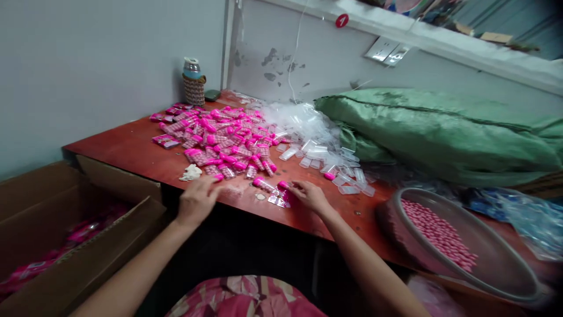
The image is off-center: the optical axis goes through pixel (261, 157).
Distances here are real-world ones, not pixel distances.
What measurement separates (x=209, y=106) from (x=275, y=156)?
486mm

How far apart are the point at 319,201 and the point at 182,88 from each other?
0.775 metres

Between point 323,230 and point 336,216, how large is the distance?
0.097 metres

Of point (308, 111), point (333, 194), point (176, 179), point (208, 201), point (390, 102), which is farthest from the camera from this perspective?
point (308, 111)

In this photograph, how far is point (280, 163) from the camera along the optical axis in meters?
0.522

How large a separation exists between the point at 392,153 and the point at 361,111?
0.274m

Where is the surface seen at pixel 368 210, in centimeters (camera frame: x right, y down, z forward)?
(35.3, 23.2, 45.3)

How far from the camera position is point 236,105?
2.611ft

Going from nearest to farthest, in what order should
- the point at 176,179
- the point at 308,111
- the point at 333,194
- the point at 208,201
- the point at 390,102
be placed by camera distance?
the point at 208,201, the point at 176,179, the point at 333,194, the point at 390,102, the point at 308,111

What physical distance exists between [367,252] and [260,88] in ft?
3.512

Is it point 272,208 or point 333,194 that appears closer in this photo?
point 272,208

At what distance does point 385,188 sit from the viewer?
0.575 meters

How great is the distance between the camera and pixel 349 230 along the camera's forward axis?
0.287m

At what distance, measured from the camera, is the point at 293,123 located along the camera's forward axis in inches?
24.40

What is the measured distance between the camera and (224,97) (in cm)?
87.3

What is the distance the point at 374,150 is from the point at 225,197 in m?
0.592

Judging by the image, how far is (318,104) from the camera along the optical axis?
66.5 cm

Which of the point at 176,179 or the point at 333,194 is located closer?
the point at 176,179

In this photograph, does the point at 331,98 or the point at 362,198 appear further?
the point at 331,98

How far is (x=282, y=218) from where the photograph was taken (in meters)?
0.366

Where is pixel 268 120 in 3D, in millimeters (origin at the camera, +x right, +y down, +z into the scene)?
(34, -246, 684)

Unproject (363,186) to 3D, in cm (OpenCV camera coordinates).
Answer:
(39.3, 14.7, 52.6)

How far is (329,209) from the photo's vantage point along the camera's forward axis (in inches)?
12.70
